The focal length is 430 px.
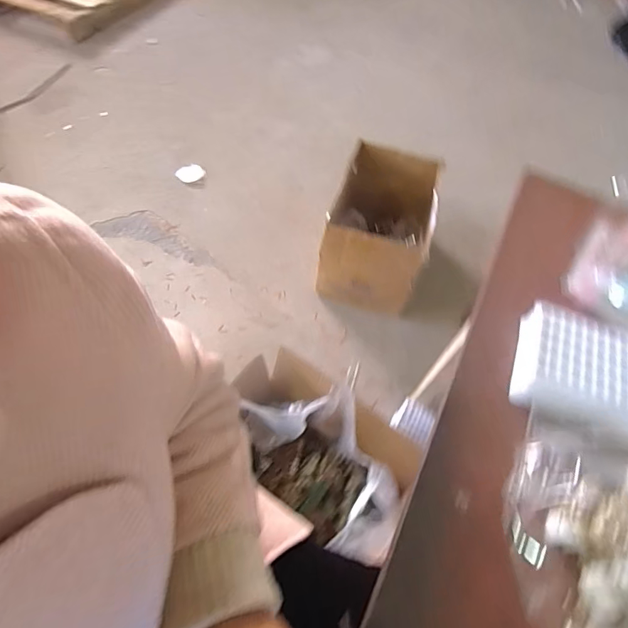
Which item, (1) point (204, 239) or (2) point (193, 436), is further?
(1) point (204, 239)

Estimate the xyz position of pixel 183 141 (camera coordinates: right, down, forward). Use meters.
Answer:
(-0.499, -0.669, 1.616)

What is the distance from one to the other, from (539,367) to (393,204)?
3.210ft

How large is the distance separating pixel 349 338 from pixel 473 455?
0.838m

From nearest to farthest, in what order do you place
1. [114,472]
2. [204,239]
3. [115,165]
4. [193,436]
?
[114,472] < [193,436] < [204,239] < [115,165]

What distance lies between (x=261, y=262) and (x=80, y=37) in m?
1.610

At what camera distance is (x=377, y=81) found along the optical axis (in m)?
1.859

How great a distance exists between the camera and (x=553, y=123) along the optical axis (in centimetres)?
181.3

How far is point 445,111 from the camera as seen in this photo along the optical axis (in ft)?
5.700

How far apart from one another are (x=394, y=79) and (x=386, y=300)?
3.978ft

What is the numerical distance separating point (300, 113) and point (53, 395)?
1786 millimetres

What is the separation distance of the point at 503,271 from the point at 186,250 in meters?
1.070

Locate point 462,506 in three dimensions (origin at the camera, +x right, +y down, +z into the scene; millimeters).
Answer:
(134, 170, 408)

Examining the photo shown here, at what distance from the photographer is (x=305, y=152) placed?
169.3 cm

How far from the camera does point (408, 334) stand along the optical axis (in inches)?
48.71

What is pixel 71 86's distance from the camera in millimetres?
1793

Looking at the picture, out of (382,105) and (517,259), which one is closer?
(517,259)

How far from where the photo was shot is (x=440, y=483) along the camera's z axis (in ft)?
1.384

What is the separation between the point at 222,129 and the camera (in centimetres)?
167.2

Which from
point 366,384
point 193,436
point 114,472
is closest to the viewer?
point 114,472

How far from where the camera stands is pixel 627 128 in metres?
1.843

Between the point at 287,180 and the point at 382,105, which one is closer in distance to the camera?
the point at 287,180

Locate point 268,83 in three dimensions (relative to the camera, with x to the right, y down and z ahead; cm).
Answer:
(-19.6, -101.6, 181.1)
